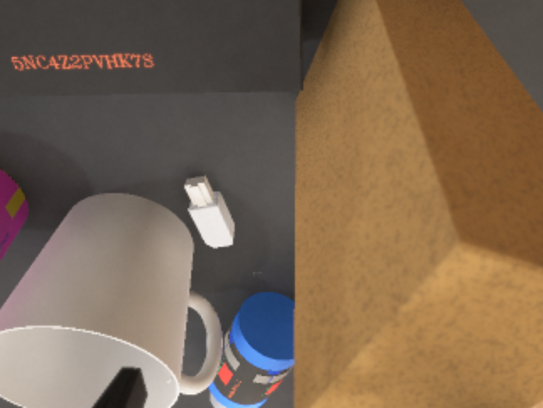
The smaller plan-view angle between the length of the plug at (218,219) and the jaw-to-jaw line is 78 deg.
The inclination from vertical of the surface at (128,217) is 5 deg.
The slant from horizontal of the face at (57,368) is 85 deg.
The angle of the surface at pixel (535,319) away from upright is 90 deg.
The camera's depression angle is 49 deg.
